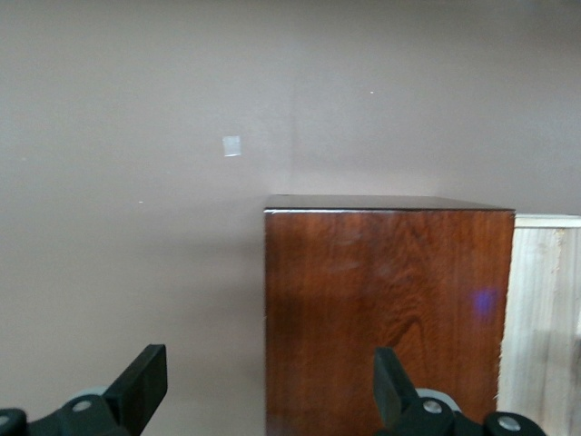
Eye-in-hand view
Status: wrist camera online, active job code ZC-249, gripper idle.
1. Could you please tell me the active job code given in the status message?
ZC-249
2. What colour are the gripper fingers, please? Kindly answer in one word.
Black
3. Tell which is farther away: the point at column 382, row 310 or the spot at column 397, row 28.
spot at column 397, row 28
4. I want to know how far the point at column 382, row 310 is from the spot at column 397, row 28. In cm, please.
41.8
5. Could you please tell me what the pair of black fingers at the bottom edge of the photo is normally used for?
They are normally used for gripping and holding objects.
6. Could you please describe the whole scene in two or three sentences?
A glossy, reddish-brown wood-grain piece that looks like furniture stands in front of a plain greyish wall, with a paler wood-grain surface beside it on the right. A small, light square patch is on the wall, and two black gripper fingers reach in from the bottom of the view.
